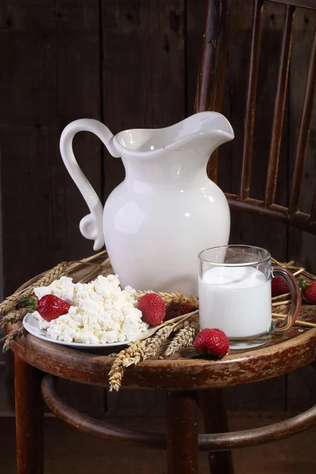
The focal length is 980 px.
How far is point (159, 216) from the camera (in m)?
1.264
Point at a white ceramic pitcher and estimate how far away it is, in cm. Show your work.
Position in the image: (156, 201)
Opposite edges: (156, 129), (156, 289)
Span in pixels = 289 − 129 = 160 px
True span ≈ 20.8 cm
Depth = focal length × true span / span in pixels = 980 × 20.8 / 160 = 127.4 cm
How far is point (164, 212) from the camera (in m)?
1.265
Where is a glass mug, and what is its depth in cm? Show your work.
Position in the image: (242, 294)
Opposite edges: (212, 248), (270, 338)
Span in pixels = √((270 − 212)² + (338 − 248)²) = 107 px
True span ≈ 12.6 cm
Depth = focal length × true span / span in pixels = 980 × 12.6 / 107 = 115.4 cm
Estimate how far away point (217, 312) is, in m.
1.152
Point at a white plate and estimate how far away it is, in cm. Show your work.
Position in the image: (42, 335)
Opposite edges: (24, 327), (148, 333)
Span in pixels = √((148 − 24)² + (333 − 327)²) = 124 px
True span ≈ 15.2 cm
Depth = focal length × true span / span in pixels = 980 × 15.2 / 124 = 120.1 cm
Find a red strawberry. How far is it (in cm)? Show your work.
Position in the image: (47, 306)
Opposite edges: (20, 302), (69, 309)
Span in pixels = √((69 − 20)² + (309 − 302)²) = 49 px
True span ≈ 5.9 cm
Depth = focal length × true span / span in pixels = 980 × 5.9 / 49 = 118.0 cm
